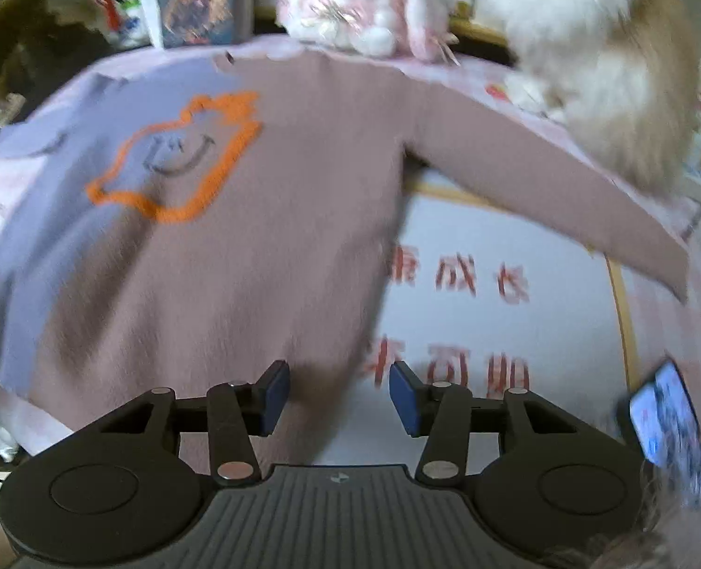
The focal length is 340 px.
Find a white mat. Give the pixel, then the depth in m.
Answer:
[489, 302], 0.199 m

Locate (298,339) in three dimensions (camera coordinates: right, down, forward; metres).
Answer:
(-0.027, 0.028, 0.179)

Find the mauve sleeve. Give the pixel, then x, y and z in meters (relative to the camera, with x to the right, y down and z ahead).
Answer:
(559, 199), at (0.172, -0.070, 0.244)

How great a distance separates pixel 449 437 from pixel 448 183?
220 millimetres

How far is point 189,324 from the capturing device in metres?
0.18

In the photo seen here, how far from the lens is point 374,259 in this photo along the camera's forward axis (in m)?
0.20

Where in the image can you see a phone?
(666, 418)

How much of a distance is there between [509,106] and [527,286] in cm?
24.3

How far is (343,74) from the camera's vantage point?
0.32 meters

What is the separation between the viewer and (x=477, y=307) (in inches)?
7.75

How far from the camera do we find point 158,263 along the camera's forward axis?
19.8 cm

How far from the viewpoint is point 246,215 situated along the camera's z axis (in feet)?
0.72

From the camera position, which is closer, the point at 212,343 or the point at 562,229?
the point at 212,343

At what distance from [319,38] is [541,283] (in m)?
0.39

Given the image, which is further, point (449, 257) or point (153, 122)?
point (153, 122)

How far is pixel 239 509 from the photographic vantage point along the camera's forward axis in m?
0.04

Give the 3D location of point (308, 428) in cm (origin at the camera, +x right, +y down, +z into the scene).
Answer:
(-1.9, 6.9, 15.7)

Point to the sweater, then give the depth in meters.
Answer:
(279,254), 0.204 meters

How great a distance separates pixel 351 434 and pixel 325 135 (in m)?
0.22

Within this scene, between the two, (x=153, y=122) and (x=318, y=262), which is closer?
(x=318, y=262)

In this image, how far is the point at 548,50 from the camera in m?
0.24
